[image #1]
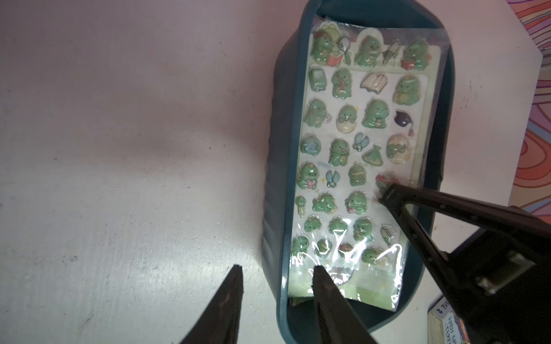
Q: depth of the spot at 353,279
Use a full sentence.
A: From the viewpoint of this photo, the spot at 353,279 is 169 mm away.
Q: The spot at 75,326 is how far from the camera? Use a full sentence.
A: Along the camera's viewing axis, the spot at 75,326 is 128 mm out.
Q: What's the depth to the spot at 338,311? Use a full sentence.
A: From the viewpoint of this photo, the spot at 338,311 is 66 mm away.
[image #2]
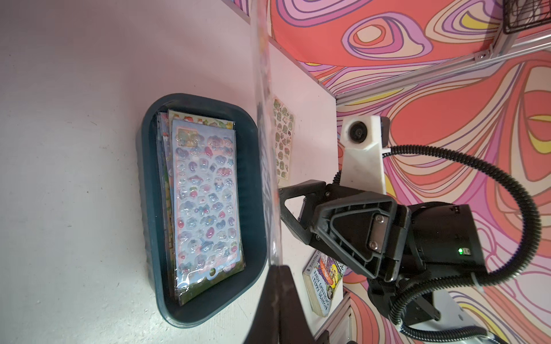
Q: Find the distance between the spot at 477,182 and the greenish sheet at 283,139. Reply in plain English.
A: Straight-line distance, the spot at 477,182 to the greenish sheet at 283,139: 563 mm.
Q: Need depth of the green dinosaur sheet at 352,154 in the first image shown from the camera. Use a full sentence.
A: The depth of the green dinosaur sheet at 352,154 in the first image shown is 153 mm.
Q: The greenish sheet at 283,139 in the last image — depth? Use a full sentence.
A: The greenish sheet at 283,139 in the last image has a depth from the camera of 464 mm.
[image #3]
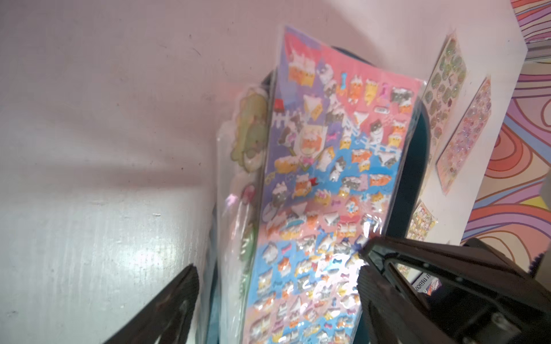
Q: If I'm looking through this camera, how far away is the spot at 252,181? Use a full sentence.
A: The distance from the camera to the spot at 252,181 is 100 mm.
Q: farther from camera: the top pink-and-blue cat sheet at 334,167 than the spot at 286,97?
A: Yes.
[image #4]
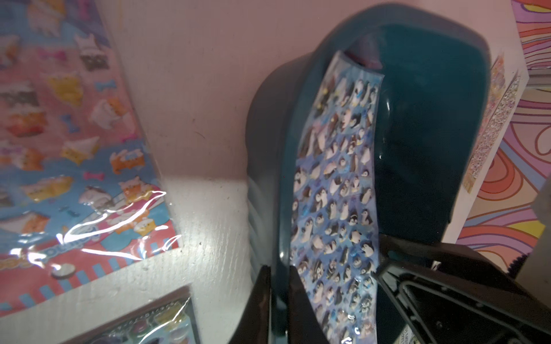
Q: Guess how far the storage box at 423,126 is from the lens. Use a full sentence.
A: Measured from the camera, the storage box at 423,126 is 144 mm away.
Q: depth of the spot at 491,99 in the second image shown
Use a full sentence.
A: The camera is separated from the spot at 491,99 in the second image shown by 532 mm.
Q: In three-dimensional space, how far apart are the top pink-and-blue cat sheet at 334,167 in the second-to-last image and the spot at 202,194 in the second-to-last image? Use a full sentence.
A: The distance of the top pink-and-blue cat sheet at 334,167 in the second-to-last image from the spot at 202,194 in the second-to-last image is about 91 mm.
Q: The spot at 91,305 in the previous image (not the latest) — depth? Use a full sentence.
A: The distance between the lens and the spot at 91,305 in the previous image (not the latest) is 117 mm.
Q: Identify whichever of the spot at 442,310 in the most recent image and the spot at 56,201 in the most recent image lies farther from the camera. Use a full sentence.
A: Between the spot at 442,310 in the most recent image and the spot at 56,201 in the most recent image, the object deeper in the scene is the spot at 442,310 in the most recent image.
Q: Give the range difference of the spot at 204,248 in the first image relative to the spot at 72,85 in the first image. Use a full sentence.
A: The difference in camera distance, the spot at 204,248 in the first image minus the spot at 72,85 in the first image, is 46 mm.
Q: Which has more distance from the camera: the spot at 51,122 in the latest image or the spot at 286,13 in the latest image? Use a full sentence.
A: Of the spot at 286,13 in the latest image and the spot at 51,122 in the latest image, the camera is farther from the spot at 286,13 in the latest image.
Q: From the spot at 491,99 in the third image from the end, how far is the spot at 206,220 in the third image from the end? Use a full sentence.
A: The straight-line distance between the spot at 491,99 in the third image from the end and the spot at 206,220 in the third image from the end is 782 mm.
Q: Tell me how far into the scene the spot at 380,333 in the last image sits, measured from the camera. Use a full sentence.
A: The estimated depth of the spot at 380,333 in the last image from the camera is 185 mm.
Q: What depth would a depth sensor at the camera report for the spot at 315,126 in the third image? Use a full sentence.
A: From the lens, the spot at 315,126 in the third image is about 103 mm away.
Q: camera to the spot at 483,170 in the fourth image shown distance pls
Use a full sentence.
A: Looking through the camera, the spot at 483,170 in the fourth image shown is about 451 mm away.
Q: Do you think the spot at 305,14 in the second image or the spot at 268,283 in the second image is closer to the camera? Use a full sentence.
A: For the spot at 305,14 in the second image versus the spot at 268,283 in the second image, closer to the camera is the spot at 268,283 in the second image.
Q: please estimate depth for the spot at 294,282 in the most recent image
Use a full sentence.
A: Looking through the camera, the spot at 294,282 in the most recent image is about 80 mm away.
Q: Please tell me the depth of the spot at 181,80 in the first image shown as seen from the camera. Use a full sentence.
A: Relative to the camera, the spot at 181,80 in the first image shown sits at a depth of 135 mm.
